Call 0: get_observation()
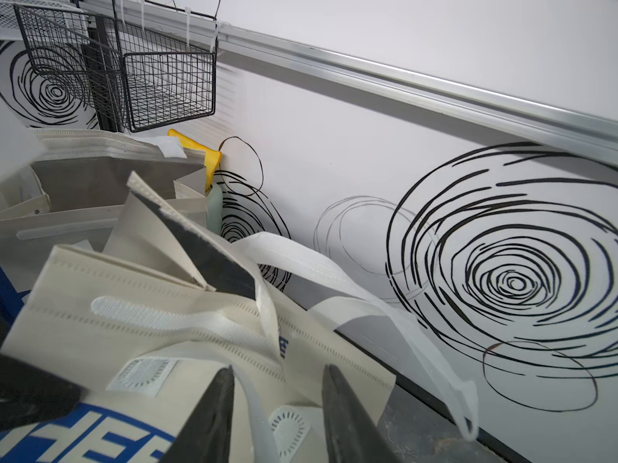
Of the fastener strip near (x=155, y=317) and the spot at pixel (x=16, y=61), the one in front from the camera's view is the fastener strip near (x=155, y=317).
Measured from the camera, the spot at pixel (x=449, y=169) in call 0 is 35.8 cm away.
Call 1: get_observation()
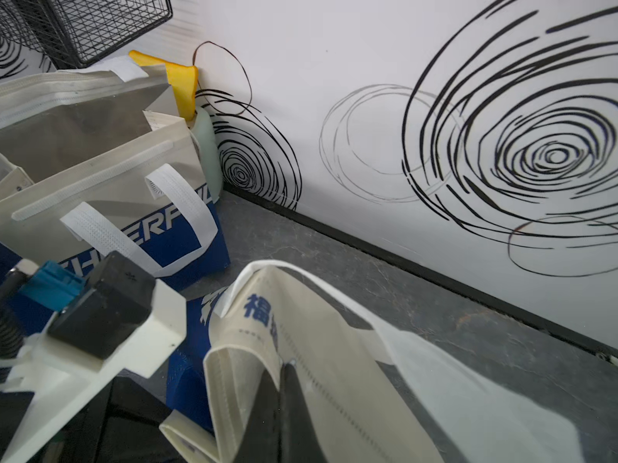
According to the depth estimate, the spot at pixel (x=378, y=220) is 51.6 cm from the camera.
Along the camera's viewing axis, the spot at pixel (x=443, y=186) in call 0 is 36.9 cm out.
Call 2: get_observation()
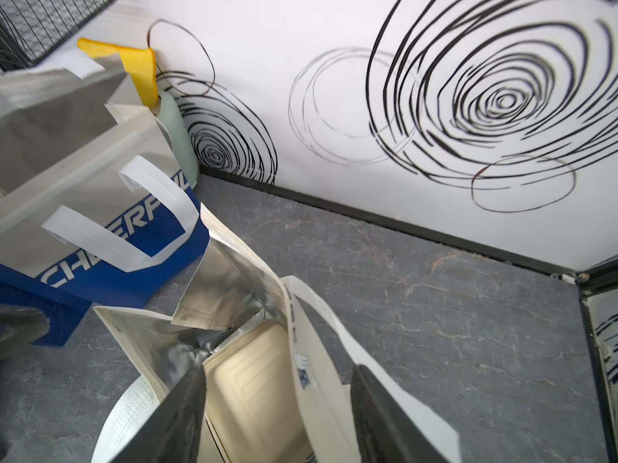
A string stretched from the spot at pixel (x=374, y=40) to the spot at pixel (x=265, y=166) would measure 30.2 cm.
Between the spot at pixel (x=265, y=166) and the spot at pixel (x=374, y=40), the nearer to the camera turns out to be the spot at pixel (x=374, y=40).
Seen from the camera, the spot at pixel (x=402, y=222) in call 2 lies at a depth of 56.7 cm.
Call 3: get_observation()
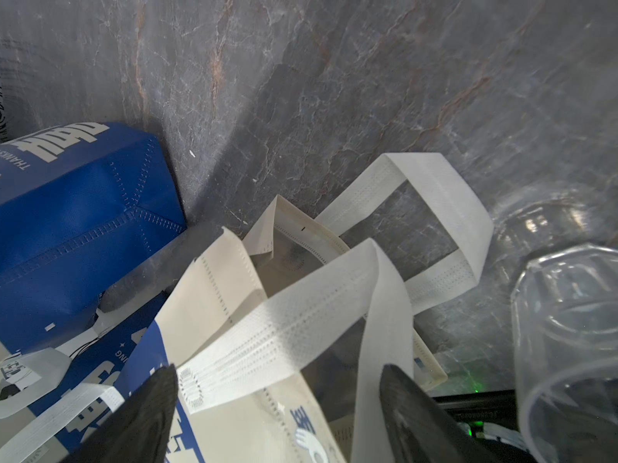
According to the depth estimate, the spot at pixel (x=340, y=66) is 17.9 cm from the camera.
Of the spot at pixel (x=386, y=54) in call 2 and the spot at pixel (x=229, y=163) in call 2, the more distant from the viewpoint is the spot at pixel (x=229, y=163) in call 2.
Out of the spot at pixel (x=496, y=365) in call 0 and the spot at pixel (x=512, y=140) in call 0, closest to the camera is the spot at pixel (x=512, y=140) in call 0.
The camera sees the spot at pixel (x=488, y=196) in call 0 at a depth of 35.1 cm.
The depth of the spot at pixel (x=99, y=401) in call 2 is 35.3 cm.
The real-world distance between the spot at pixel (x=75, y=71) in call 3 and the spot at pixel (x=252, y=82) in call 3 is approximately 27.8 cm.
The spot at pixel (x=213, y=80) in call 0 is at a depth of 39.8 cm.
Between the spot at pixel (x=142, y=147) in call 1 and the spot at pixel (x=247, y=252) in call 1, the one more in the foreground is the spot at pixel (x=142, y=147) in call 1.
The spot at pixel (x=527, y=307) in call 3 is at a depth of 18.4 cm.
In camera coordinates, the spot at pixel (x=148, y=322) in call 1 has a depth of 10.4 cm.
